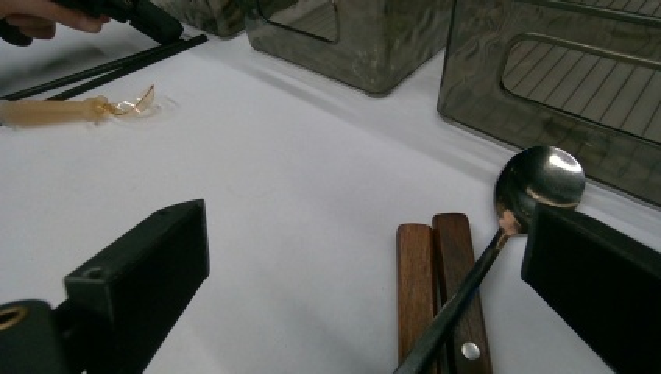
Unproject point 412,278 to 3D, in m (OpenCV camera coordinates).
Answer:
(0.033, 0.037, 0.137)

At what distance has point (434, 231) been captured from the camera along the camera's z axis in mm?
154

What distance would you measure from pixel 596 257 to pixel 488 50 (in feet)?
0.42

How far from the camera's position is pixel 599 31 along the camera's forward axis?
0.428 ft

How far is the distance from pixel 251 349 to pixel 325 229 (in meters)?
0.06

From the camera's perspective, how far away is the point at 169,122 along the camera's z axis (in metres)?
0.25

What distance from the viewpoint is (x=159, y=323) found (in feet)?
0.22

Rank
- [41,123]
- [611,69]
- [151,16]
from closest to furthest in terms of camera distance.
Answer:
[611,69] < [41,123] < [151,16]

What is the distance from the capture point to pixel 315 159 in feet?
0.66

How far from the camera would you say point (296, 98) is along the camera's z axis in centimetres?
24.5

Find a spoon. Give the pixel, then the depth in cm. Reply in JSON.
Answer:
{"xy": [538, 181], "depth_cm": 15.7}

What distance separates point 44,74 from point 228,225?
297 mm

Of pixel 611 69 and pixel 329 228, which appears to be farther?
pixel 611 69

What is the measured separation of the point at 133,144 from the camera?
236 mm

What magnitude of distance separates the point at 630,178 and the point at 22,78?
476 millimetres

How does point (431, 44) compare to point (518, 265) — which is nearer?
point (518, 265)

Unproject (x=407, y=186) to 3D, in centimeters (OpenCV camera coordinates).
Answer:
(4.1, 0.0, 18.1)

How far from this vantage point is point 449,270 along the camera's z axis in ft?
0.45
